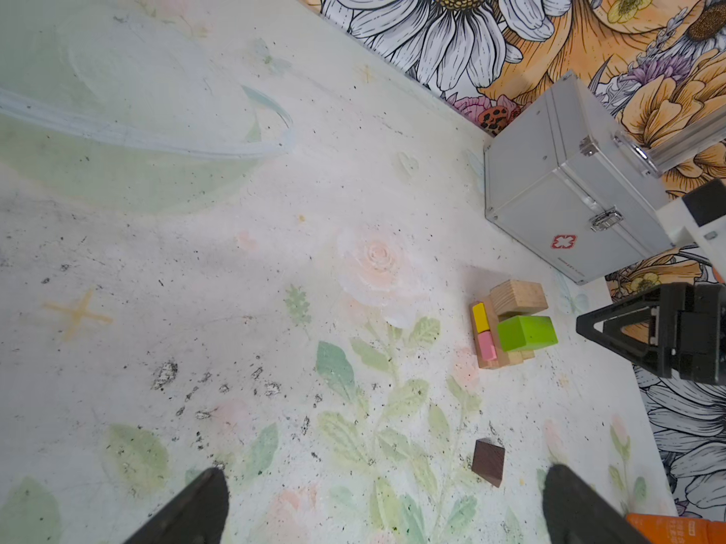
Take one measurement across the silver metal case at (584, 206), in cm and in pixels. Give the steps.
True span ~ 28.8 cm
Endpoints: (511, 124), (635, 262)
Apparent span = sqrt((635 - 511)**2 + (262 - 124)**2) = 186 px
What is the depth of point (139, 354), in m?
0.219
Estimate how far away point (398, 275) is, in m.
0.374
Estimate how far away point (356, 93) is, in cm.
44.6
